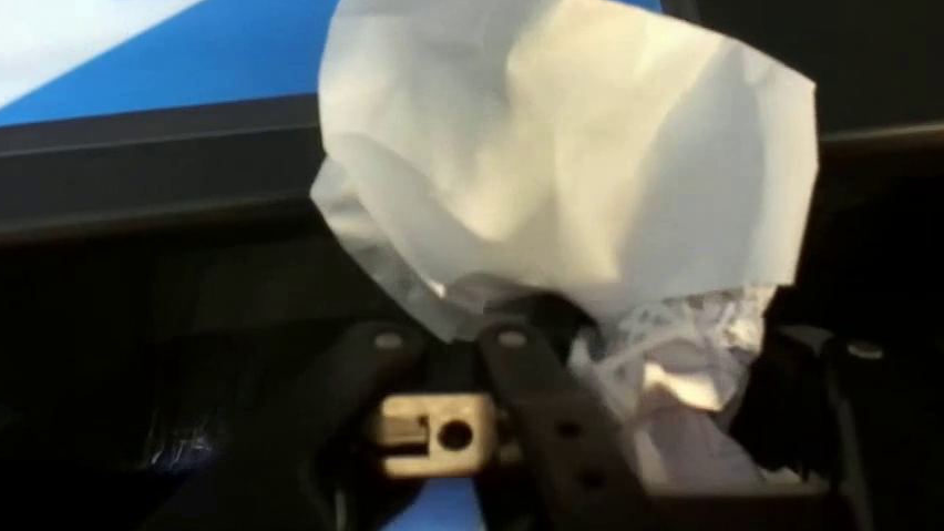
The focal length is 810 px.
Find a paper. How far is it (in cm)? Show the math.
Position in the image: (573, 139)
Opposite edges: (322, 71), (778, 285)
Size in pixels = √((778 - 322)² + (285 - 71)²) = 504 px
True size ≈ 8.6 cm
Distance = focal length · true size / size in pixels = 810 · 8.6 / 504 = 13.8 cm
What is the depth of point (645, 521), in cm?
7.9
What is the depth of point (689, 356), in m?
0.128
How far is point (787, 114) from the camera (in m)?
0.132
